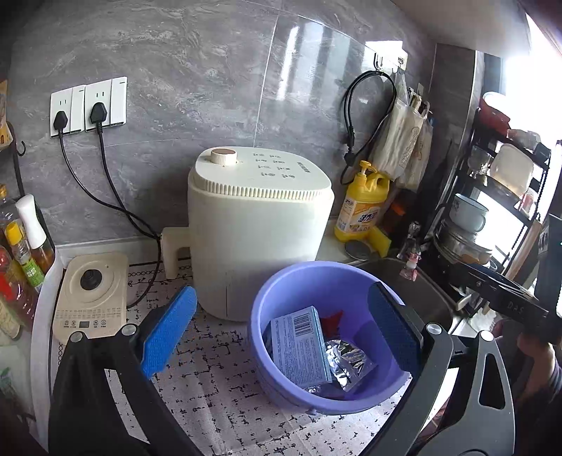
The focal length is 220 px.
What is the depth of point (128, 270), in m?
0.37
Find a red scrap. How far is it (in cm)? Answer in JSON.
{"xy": [332, 321], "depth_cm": 29.9}
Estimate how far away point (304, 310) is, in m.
0.26
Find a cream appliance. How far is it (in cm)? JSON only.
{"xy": [260, 225], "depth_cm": 24.5}
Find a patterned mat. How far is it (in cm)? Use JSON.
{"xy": [225, 393], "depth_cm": 23.9}
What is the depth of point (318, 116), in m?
0.45
